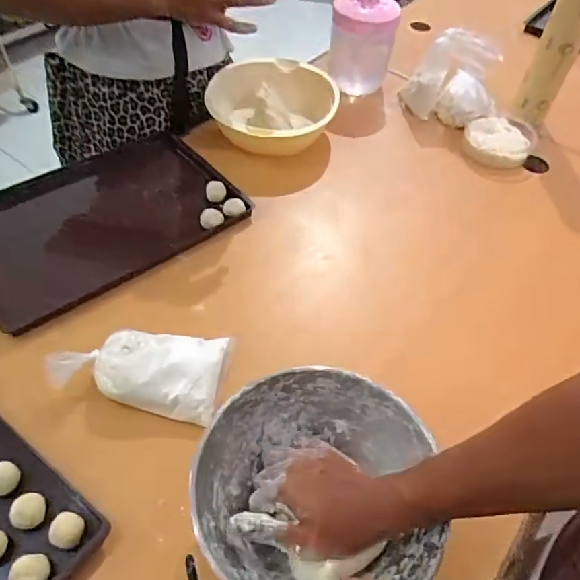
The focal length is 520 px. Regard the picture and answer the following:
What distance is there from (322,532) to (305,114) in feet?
2.337

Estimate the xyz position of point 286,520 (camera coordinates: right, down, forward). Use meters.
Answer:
(-0.003, 0.204, 0.460)

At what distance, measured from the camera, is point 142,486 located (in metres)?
0.508

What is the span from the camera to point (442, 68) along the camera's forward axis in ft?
3.100

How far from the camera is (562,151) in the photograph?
0.943 metres

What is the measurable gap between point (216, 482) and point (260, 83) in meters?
0.682

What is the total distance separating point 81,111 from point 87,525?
649 mm

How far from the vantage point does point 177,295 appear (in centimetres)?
68.7

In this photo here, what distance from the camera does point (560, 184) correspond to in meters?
0.913

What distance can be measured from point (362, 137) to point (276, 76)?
0.612 feet

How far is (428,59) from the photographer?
0.929 meters

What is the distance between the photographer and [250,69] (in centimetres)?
90.5

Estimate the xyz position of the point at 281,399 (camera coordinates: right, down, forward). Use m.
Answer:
(-0.009, 0.112, 0.533)

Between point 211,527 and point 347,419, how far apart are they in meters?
0.172

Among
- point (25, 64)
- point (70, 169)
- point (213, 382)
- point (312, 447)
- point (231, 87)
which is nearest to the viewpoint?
point (312, 447)

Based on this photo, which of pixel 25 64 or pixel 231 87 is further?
pixel 25 64

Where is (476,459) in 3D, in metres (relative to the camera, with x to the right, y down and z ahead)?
(0.135, 0.123, 0.378)

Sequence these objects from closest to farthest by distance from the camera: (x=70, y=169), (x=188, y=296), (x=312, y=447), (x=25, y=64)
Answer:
(x=312, y=447) < (x=188, y=296) < (x=70, y=169) < (x=25, y=64)

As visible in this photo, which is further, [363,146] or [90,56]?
[363,146]

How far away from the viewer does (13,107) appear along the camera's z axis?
2.144 metres

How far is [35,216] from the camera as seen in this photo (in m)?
0.756

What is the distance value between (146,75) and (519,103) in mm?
692

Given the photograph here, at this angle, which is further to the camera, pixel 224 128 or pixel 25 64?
pixel 25 64
